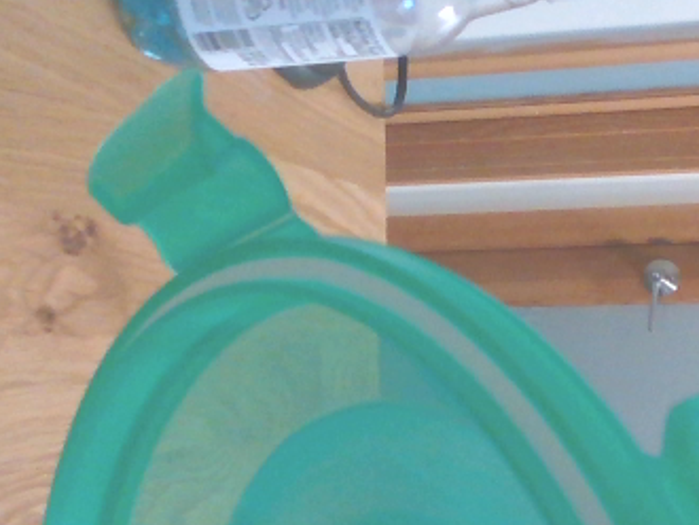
1. Find the depth of the spot at pixel column 680, row 170.
(A) 1.4 metres
(B) 2.0 metres
B
2. The spot at pixel column 657, row 350 — depth?
(A) 1.2 metres
(B) 2.3 metres
(C) 4.4 metres
B
3. What's the straight distance from the spot at pixel column 680, row 170 over to the spot at pixel column 558, row 248?
(A) 0.6 metres
(B) 0.4 metres
(C) 0.3 metres
B
